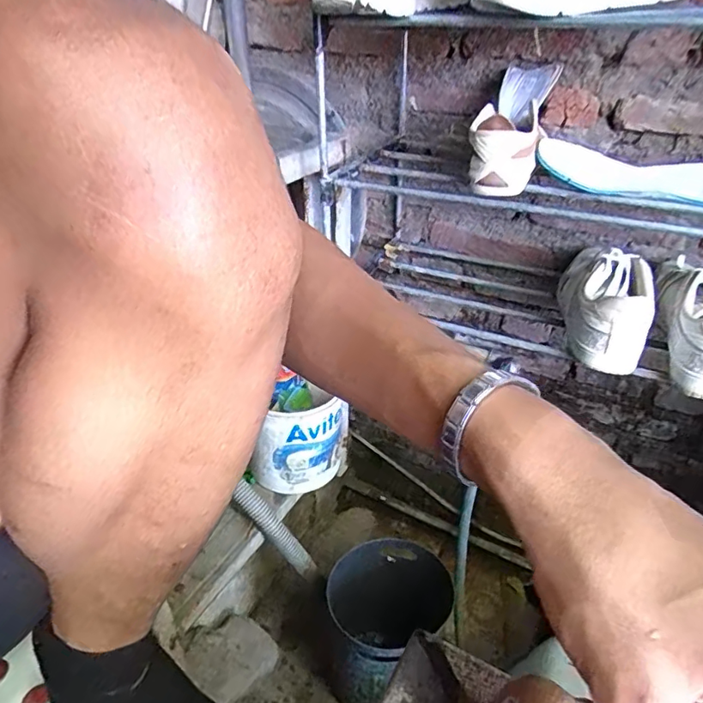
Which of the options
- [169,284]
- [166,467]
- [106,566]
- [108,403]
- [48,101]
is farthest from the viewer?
[106,566]

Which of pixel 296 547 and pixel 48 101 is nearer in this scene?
pixel 48 101

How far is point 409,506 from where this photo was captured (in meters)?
1.247

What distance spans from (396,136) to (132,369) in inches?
31.24

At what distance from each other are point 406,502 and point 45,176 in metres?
1.201

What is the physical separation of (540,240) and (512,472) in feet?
2.413

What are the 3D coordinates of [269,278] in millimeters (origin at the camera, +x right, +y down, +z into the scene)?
(-28, -25, 177)

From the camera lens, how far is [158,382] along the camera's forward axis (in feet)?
0.597

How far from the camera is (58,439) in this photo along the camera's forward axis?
0.188m

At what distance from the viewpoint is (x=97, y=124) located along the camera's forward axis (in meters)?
0.139

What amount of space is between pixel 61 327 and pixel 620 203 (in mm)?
619

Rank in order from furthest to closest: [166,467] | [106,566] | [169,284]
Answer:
[106,566]
[166,467]
[169,284]

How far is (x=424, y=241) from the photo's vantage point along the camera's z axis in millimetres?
942

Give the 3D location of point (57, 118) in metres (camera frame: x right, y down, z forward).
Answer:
(-0.075, -0.059, 0.136)

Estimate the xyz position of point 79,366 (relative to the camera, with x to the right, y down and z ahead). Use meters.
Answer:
(-0.090, 0.005, 0.174)

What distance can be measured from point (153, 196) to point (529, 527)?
0.160 metres

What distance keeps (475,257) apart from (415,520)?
0.680 m

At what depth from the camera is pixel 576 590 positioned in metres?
0.164

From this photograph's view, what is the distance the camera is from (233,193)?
156 mm

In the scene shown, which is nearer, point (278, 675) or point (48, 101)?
point (48, 101)

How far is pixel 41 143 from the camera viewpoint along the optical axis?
5.37 inches

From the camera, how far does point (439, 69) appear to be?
809 mm

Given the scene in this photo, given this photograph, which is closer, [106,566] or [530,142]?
[106,566]
